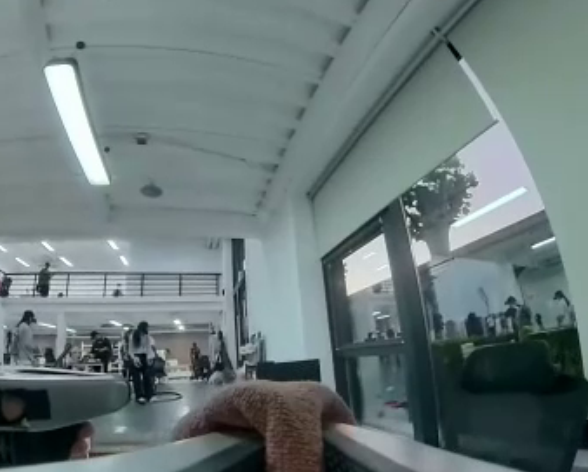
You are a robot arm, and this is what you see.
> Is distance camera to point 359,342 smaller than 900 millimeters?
Nope
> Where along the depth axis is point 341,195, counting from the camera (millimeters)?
2111 millimeters
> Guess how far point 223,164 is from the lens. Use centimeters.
265.5 centimeters
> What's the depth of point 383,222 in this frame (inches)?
65.3 inches
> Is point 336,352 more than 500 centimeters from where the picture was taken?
Nope
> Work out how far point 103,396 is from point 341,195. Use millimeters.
2088 millimeters
